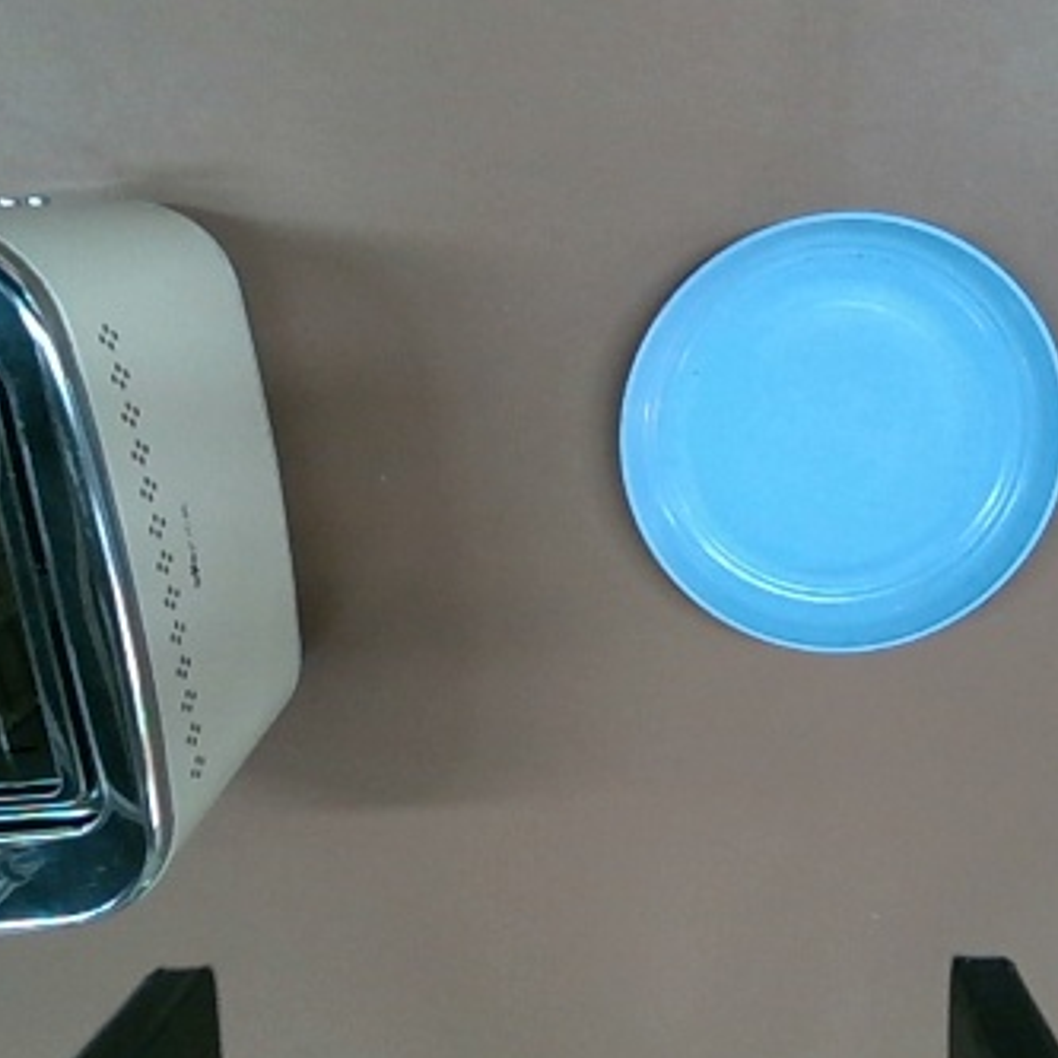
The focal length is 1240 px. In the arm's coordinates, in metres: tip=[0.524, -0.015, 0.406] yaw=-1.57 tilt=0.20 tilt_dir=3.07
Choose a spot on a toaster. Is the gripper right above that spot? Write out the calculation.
Toaster: at (119, 573)
Spot straight below the gripper: (659, 401)
Gap right in the picture ≈ -0.173 m
Gap up in the picture ≈ -0.021 m
Picture right, in the arm's axes = (cos(yaw), sin(yaw)) = (cos(-1.57), sin(-1.57)) = (0.001, -1.000)
Picture up, in the arm's axes = (-sin(yaw), cos(yaw)) = (1.000, 0.001)
Move = gap right * picture right + gap up * picture up = -0.173 * (0.001, -1.000) + (-0.021) * (1.000, 0.001) = (-0.021, 0.173) m
Goal = tip + move = (0.524, -0.015) + (-0.021, 0.173) = (0.503, 0.158) m
Distance to move = sqrt((-0.021)^2 + 0.173^2) = 0.174 m
Lined up (within 0.02 m)? 0.174 >= 0.02, so no
